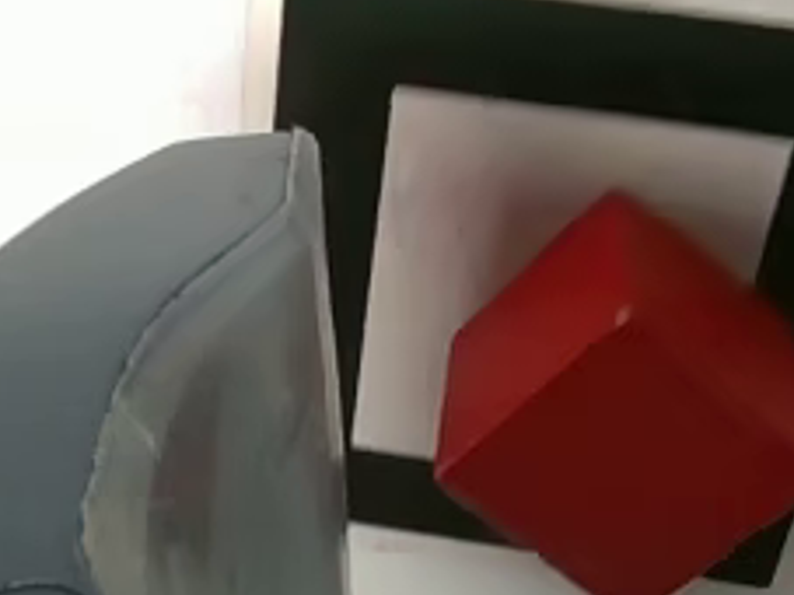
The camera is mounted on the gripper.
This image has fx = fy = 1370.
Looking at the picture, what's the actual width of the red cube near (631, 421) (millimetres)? Roughly 54 millimeters.
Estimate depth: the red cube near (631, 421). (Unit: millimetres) Close to 188 millimeters.
